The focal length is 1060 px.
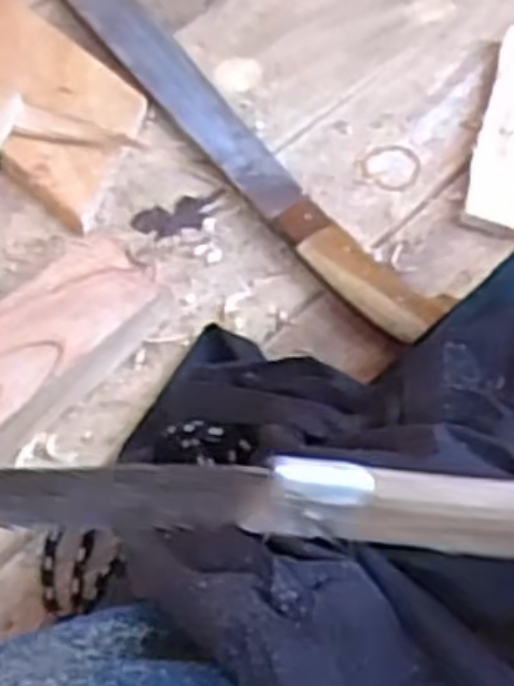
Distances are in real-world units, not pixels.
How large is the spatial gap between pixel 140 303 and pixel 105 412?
5.9 cm

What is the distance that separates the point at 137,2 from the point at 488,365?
45.2 centimetres

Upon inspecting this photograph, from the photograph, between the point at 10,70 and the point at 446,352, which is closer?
the point at 446,352

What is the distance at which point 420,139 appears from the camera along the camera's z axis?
675 millimetres

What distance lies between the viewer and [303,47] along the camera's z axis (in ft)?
2.352

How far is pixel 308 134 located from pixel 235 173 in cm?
6.7

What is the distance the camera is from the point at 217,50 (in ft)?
2.322

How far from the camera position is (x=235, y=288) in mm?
597

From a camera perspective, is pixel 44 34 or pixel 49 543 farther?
pixel 44 34

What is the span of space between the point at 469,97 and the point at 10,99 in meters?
0.295

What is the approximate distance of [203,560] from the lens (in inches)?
13.65

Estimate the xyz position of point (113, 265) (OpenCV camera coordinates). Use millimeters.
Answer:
(-77, -42, 566)

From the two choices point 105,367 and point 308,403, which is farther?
point 105,367

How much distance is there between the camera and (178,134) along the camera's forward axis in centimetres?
65.6

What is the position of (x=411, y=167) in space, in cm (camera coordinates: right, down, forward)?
(9.6, -10.9, 65.7)

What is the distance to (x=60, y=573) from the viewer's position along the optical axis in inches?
19.57

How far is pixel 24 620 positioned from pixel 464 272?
12.21 inches

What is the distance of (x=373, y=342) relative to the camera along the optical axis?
581 millimetres

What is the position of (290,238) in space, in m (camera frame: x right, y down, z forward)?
(0.019, -0.059, 0.597)

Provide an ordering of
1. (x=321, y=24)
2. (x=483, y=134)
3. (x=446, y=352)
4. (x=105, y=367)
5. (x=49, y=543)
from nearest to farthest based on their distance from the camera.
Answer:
(x=446, y=352)
(x=49, y=543)
(x=105, y=367)
(x=483, y=134)
(x=321, y=24)

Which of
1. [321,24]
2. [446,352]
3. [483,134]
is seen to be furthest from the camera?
[321,24]

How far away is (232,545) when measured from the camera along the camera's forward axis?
1.129ft

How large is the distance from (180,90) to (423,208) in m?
0.173
